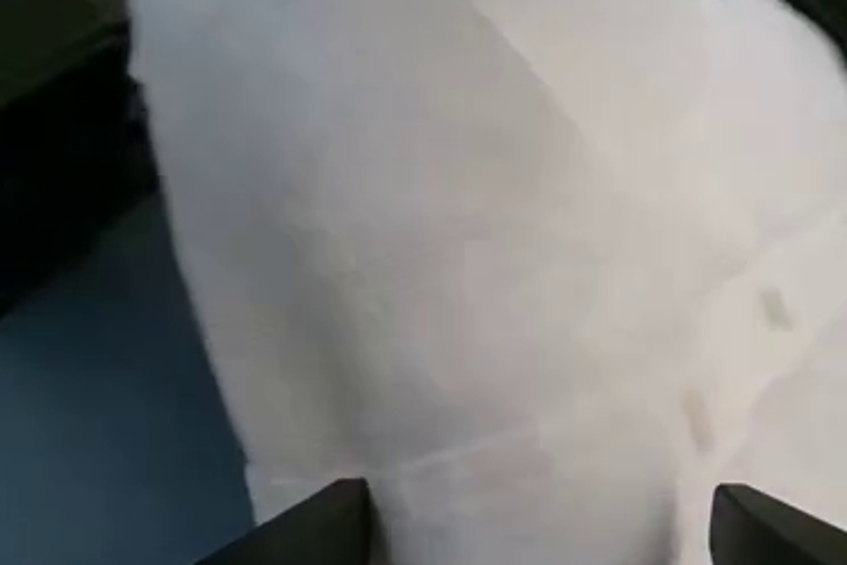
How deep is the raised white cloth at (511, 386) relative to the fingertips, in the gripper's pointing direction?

1.0 centimeters.

